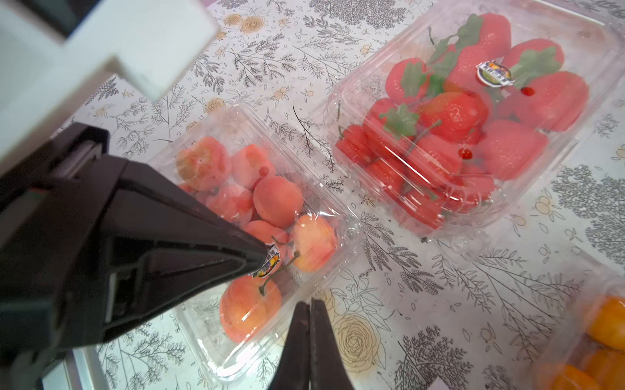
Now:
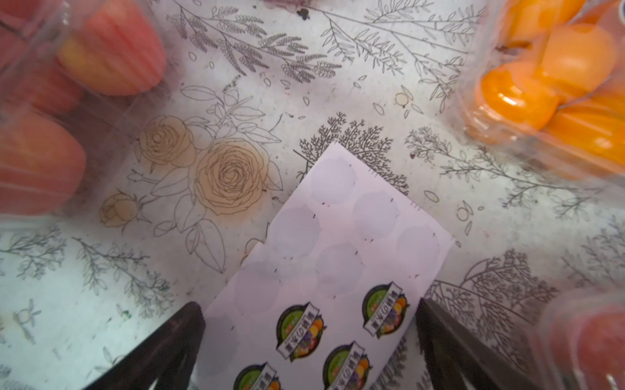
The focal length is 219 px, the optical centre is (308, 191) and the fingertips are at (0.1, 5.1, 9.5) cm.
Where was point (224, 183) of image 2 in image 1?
[348, 345]
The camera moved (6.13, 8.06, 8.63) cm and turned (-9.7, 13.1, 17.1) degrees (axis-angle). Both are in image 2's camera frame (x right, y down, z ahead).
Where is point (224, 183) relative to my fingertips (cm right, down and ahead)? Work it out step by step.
Match in image 1: (348, 345)
Lens distortion: small
Corrected for the turn = (348, 345) rotated by (9.7, -13.1, -17.1) degrees = (330, 283)
Shift in x = 330 − 224 = 106 px
Pixels from centre = 330 − 308 = 22 px
Depth = (focal length × move right − pixels from centre × move ahead) / shift = (219 × 6.13 − 22 × 8.63) / 106 = (1342.47 − 189.86) / 106 = 1152.61 / 106 = 10.9 cm
Right of the camera = (x − centre x) × depth / focal length = (224 − 308) × 10.9 / 219 = -4.2 cm
Down from the camera = (y − centre y) × depth / focal length = (183 − 191) × 10.9 / 219 = -0.4 cm
Offset = (right, down, depth) − fingertips = (-4.2, -0.4, 10.9) − (0.1, 5.1, 9.5) = (-4.3, -5.5, 1.4) cm
Between the fingers? no
